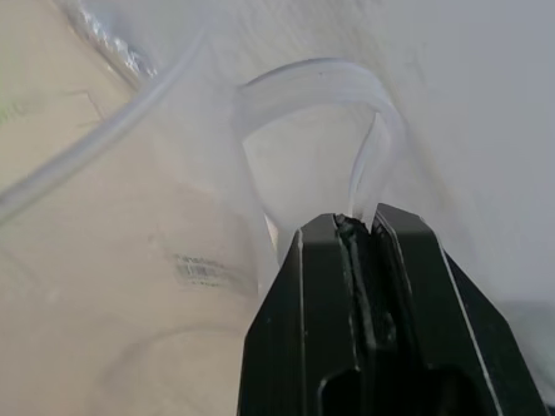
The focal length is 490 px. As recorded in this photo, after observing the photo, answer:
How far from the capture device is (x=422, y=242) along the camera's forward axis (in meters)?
0.07

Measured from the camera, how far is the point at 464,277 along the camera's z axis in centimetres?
6.9

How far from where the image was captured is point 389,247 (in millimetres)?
70

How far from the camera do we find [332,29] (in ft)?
1.88

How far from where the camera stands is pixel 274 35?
57.7cm

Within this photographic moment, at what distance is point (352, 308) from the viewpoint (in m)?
0.06

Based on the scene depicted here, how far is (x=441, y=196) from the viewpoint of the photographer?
675mm

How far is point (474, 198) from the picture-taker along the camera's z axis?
0.67 metres

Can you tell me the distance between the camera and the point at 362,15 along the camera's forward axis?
560 millimetres

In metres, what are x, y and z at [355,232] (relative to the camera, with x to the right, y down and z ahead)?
(0.012, 0.004, 0.075)
